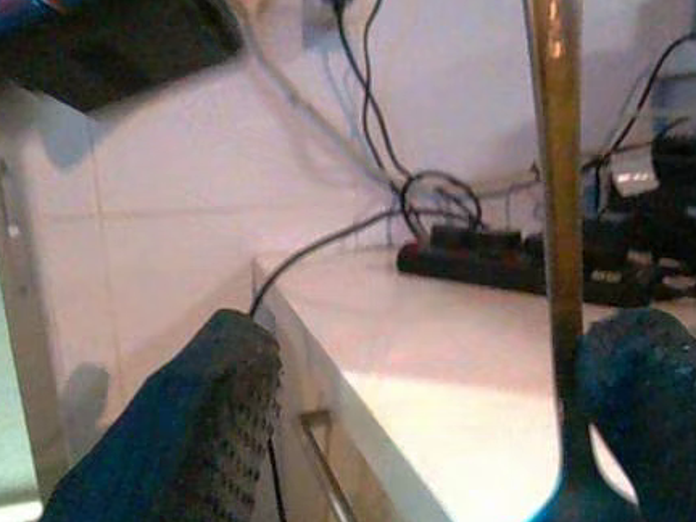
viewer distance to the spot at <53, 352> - 715 mm
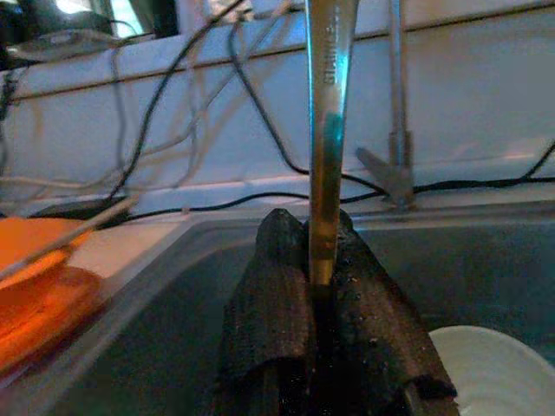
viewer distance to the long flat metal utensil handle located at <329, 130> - 62 mm
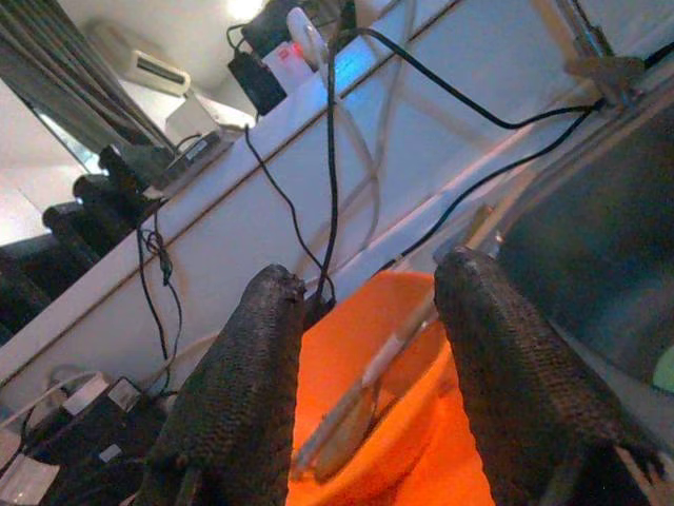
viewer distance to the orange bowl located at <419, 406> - 184 mm
